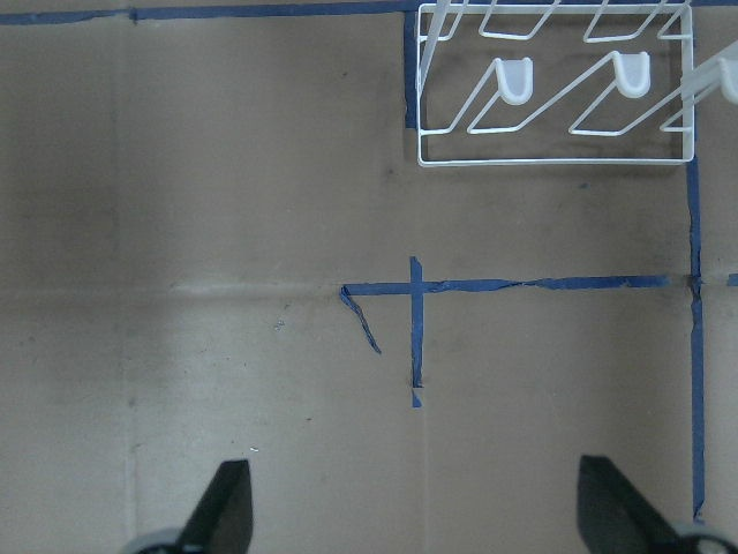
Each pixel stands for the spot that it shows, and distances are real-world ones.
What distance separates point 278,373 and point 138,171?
0.209 m

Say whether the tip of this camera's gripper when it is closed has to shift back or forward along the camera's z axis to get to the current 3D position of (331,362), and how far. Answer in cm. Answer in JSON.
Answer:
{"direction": "forward", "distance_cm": 29.7}

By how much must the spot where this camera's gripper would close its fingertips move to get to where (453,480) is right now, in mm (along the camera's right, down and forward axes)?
(58, 116, 297)

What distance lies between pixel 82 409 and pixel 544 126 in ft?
1.514

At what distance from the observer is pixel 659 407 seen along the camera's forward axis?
1.498 ft

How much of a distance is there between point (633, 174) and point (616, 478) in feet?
1.274

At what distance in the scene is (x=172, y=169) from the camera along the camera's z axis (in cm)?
45.5

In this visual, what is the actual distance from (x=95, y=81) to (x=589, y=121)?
42.2 centimetres

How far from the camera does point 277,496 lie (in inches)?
18.01

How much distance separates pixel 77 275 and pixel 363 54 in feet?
1.007

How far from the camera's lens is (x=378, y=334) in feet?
1.498

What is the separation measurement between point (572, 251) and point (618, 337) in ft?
0.274

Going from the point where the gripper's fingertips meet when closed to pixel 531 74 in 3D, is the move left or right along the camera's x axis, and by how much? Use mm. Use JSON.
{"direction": "right", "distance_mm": 78}

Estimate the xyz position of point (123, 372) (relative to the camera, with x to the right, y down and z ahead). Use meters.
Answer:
(-0.211, 0.081, 0.457)

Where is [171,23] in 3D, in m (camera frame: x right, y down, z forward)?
(-0.170, -0.215, 0.455)

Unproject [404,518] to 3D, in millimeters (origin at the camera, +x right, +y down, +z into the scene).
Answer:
(28, 206, 457)

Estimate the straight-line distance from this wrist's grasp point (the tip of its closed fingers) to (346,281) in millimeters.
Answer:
303

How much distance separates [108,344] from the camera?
0.456m

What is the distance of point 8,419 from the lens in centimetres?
45.7

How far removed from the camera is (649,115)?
455 millimetres

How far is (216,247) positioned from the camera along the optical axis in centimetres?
45.6

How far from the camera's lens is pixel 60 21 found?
454 millimetres
